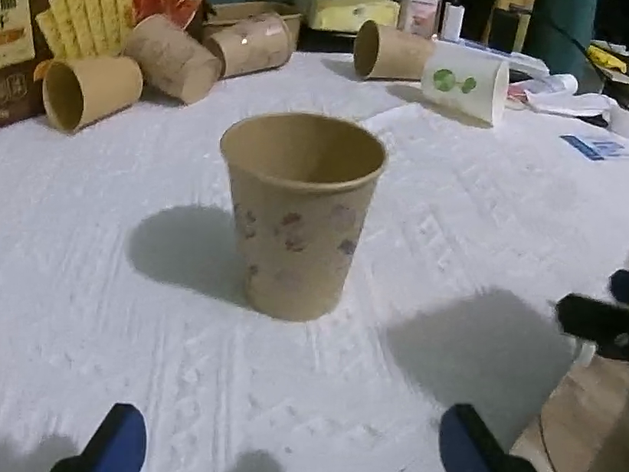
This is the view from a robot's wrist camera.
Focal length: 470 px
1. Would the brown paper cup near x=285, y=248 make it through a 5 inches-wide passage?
Yes
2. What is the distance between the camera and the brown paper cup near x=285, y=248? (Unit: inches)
8.0 inches
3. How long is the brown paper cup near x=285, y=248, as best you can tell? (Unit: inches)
4.0 inches
